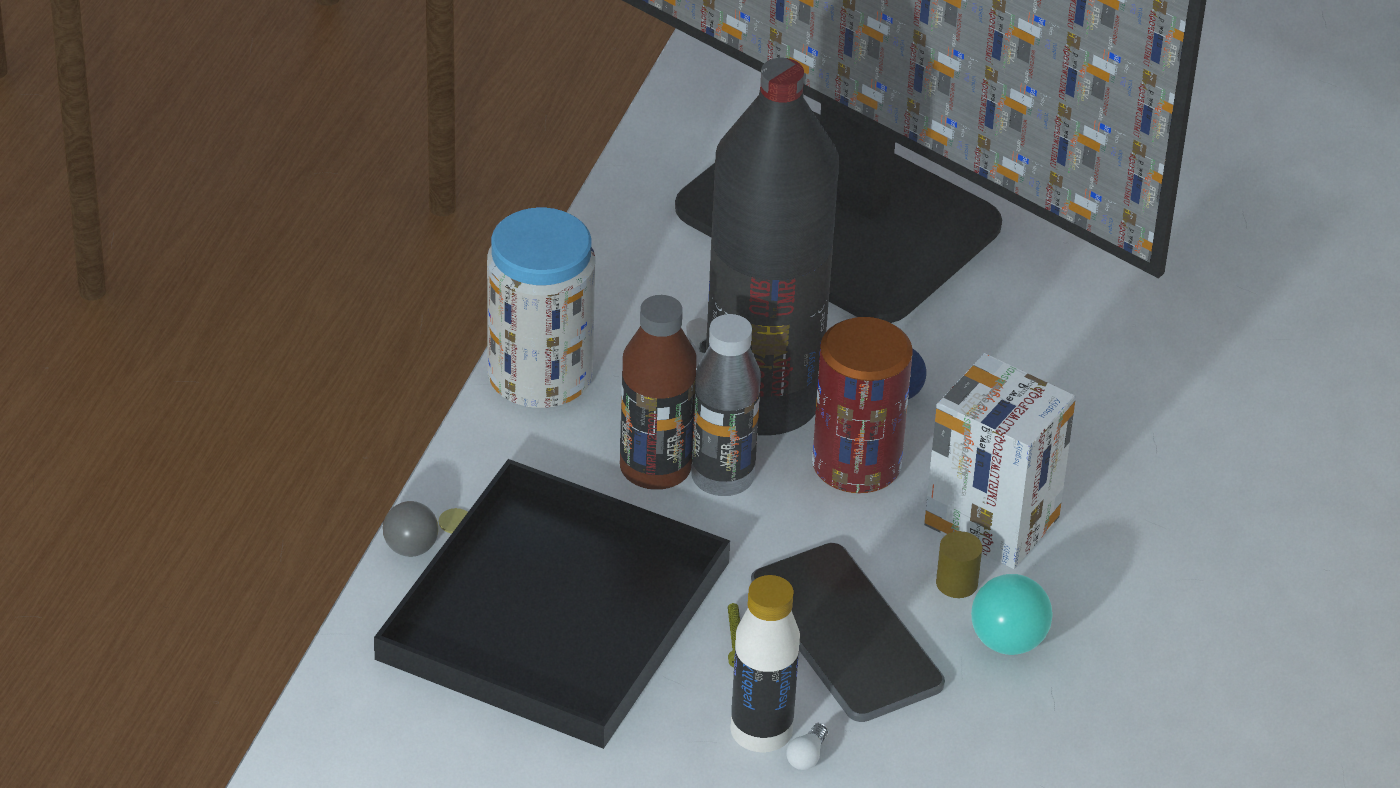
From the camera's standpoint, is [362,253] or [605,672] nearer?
[605,672]

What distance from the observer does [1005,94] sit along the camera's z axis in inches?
115.48

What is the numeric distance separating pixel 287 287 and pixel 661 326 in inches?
52.81

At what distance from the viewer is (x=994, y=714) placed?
108.77 inches

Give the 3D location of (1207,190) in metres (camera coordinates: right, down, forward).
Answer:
(0.405, -0.162, 3.177)

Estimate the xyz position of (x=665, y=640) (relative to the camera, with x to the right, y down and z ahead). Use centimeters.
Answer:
(-2.4, 17.2, 277.8)

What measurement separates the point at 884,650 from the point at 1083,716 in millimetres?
146

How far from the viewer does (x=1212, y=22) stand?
333.5 centimetres

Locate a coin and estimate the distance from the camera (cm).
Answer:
(451, 519), 287.9 cm

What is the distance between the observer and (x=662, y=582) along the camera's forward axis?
283.9 centimetres

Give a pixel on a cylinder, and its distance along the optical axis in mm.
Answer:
(959, 564), 2818 mm

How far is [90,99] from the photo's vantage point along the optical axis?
4303 mm

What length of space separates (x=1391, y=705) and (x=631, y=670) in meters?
0.531

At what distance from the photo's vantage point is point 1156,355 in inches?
119.47

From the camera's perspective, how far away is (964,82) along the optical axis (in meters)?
2.954

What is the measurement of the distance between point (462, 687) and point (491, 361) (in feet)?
1.005

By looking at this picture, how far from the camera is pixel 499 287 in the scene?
9.502 feet

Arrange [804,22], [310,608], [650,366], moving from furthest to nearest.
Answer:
[310,608], [804,22], [650,366]

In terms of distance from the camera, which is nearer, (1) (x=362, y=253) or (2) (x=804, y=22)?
(2) (x=804, y=22)
